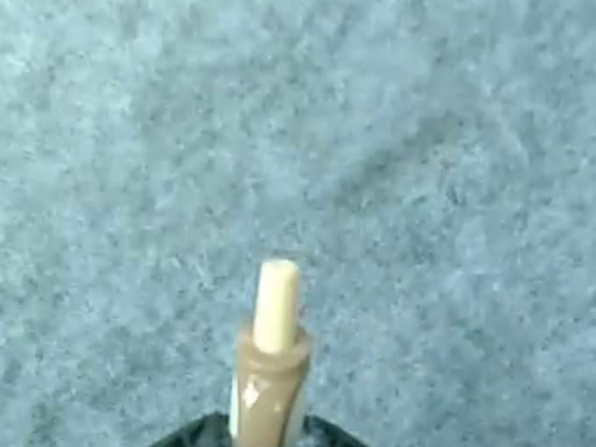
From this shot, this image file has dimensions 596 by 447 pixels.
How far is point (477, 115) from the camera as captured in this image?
0.507ft

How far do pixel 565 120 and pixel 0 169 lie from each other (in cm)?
11.7

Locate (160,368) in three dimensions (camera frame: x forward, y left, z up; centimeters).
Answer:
(17.3, 3.0, -3.2)

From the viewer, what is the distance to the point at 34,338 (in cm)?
17.8

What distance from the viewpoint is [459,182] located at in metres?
0.157

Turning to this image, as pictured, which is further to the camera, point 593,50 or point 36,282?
point 36,282

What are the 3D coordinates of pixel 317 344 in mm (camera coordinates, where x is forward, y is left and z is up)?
(167, -4, -26)

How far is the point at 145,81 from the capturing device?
165 millimetres

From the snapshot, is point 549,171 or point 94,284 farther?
point 94,284

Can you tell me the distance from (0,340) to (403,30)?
0.363 feet

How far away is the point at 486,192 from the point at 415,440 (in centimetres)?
5.5

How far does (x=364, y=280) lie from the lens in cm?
16.3

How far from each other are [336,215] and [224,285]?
29 millimetres

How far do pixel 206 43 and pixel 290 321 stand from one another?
0.073m

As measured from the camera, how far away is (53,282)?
0.175 meters

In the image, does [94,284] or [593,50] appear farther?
[94,284]

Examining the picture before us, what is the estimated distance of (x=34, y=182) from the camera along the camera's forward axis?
172 millimetres

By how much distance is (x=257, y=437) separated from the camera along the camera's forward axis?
112 mm

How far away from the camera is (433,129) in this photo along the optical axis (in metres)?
0.156

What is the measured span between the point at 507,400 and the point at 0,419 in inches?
4.52

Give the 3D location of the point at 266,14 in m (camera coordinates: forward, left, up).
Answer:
(0.159, 0.006, 0.040)
